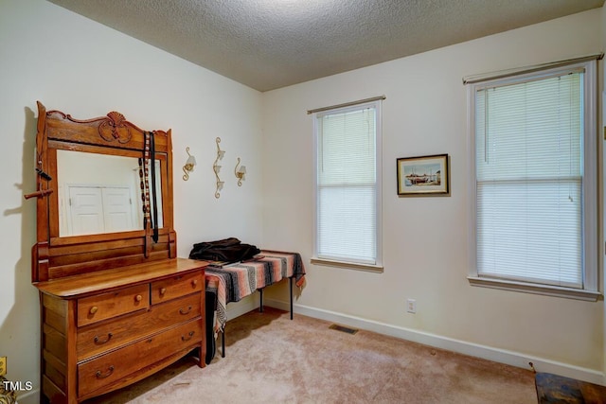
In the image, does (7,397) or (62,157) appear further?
(62,157)

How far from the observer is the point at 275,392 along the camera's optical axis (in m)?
2.18

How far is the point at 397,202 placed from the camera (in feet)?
9.96

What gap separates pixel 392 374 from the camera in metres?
2.39

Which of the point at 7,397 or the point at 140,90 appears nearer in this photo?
the point at 7,397

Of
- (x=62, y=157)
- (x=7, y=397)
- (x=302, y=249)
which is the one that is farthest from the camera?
(x=302, y=249)

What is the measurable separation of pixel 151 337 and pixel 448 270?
94.3 inches

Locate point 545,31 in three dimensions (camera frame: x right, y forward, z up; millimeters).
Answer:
(1825, 2395, 1280)

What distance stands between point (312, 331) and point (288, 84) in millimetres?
2718

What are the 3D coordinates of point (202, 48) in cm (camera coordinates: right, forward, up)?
(-89, 280, 135)

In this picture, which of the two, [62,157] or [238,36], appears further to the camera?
[238,36]

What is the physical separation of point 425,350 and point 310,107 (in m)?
2.68

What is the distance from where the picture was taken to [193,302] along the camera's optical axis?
2453 mm

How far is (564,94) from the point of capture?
235 cm

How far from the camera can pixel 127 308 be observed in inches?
79.0

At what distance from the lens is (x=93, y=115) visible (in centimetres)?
236

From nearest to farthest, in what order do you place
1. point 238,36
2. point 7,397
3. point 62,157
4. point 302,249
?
point 7,397
point 62,157
point 238,36
point 302,249

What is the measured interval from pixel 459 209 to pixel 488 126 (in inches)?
28.3

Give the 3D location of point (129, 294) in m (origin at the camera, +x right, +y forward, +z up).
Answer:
(-1.10, 2.02, -0.59)

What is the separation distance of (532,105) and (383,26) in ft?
4.26

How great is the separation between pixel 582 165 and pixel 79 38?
12.2ft

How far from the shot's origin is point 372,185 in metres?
3.20

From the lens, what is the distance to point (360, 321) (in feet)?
10.6
